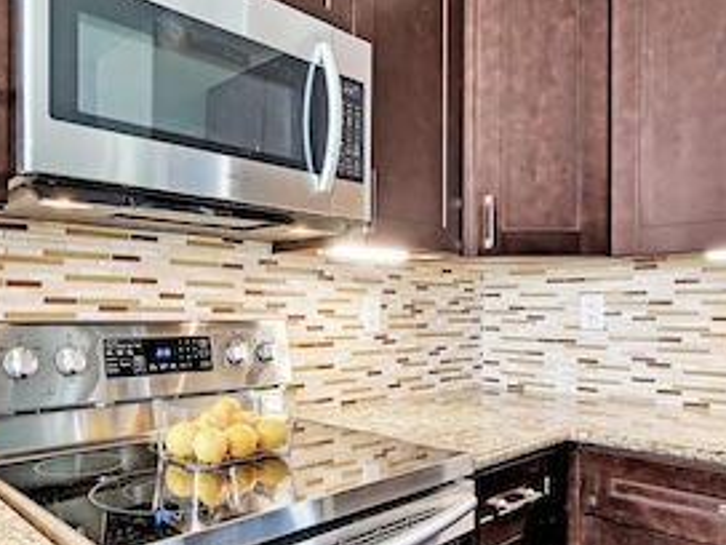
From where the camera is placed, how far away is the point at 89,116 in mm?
1068

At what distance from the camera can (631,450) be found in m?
1.71

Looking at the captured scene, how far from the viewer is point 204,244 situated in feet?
5.69

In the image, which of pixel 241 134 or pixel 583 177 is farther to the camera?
pixel 583 177

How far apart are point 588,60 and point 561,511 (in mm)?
1223

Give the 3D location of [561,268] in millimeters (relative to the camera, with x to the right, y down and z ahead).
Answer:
(658, -6, 2476)

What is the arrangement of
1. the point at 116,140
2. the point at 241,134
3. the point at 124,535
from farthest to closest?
the point at 241,134
the point at 116,140
the point at 124,535

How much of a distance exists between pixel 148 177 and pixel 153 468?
53 cm

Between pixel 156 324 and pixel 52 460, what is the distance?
373 mm

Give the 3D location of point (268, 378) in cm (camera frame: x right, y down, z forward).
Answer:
(-25, 27, 177)

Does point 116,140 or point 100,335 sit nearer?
point 116,140

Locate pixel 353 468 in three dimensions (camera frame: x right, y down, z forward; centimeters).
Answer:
(-2, 36, 127)

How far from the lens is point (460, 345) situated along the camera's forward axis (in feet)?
8.45

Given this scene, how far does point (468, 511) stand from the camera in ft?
4.47

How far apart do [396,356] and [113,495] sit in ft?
4.29

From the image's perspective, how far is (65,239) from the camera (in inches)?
57.5

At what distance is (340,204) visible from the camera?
150 cm

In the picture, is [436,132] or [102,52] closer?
[102,52]

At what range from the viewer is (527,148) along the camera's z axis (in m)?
2.07

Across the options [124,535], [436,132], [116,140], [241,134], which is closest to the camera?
[124,535]

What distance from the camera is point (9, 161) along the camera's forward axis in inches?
40.4

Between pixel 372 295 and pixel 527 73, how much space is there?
771 millimetres

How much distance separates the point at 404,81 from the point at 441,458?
95cm
